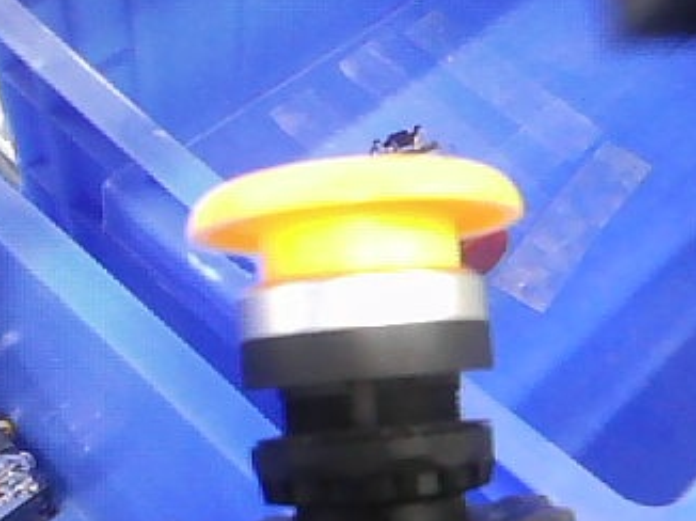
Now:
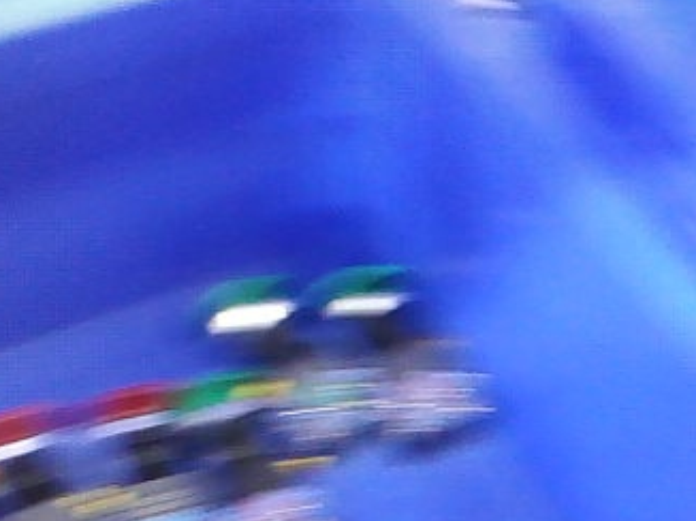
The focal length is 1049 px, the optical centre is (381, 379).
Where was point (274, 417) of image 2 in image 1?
out of view
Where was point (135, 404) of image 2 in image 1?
out of view
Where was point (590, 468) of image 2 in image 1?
out of view
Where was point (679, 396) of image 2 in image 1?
[152, 449]
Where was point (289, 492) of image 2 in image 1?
out of view
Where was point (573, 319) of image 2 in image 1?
[55, 390]
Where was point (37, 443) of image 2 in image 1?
out of view
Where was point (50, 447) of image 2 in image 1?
out of view
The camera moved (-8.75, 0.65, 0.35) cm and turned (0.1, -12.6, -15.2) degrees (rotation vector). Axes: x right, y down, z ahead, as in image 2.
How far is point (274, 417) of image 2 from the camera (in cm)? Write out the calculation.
Match in image 1: out of view, so can't triangulate
Estimated depth ≈ 40.6 cm
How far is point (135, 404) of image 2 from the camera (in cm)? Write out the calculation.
Match in image 1: out of view, so can't triangulate
Estimated depth ≈ 39.5 cm
